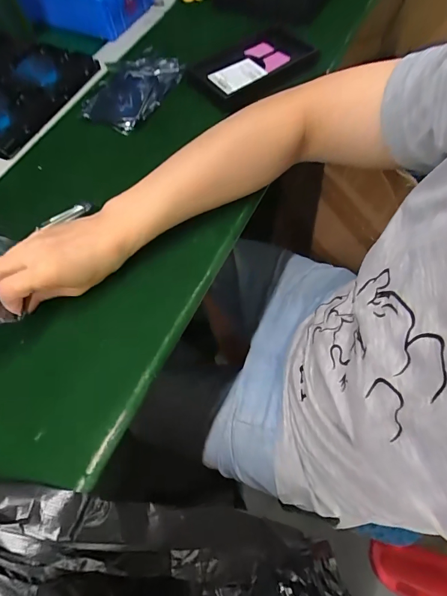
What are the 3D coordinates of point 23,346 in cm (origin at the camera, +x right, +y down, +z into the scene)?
(-18.9, 4.6, 34.8)

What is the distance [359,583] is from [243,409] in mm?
701

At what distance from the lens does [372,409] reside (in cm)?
28.5

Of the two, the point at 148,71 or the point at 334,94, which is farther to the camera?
the point at 148,71

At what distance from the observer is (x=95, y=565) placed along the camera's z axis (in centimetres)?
28.2

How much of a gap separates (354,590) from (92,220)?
1.046 metres

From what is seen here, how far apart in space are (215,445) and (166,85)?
51.2cm

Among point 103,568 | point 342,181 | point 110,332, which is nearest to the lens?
point 103,568

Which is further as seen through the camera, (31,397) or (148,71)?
(148,71)

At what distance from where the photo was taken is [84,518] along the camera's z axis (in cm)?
28.4

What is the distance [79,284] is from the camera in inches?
13.29

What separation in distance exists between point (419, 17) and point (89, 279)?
33.75 inches

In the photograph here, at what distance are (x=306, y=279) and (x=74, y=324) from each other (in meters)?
0.384

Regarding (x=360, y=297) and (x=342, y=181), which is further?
(x=342, y=181)

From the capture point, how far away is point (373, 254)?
1.089 feet

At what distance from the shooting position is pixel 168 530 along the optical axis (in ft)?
1.049

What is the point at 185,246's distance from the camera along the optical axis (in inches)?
15.09

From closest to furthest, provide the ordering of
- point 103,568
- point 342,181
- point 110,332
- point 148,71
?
point 103,568 < point 110,332 < point 148,71 < point 342,181

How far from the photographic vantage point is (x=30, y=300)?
1.120 ft

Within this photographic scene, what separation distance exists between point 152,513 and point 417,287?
28.7 cm

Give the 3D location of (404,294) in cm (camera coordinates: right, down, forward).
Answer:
(13.7, -0.3, 28.0)

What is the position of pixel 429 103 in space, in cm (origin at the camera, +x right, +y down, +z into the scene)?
(14.9, -14.0, 26.6)

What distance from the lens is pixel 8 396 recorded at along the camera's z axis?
0.343 metres
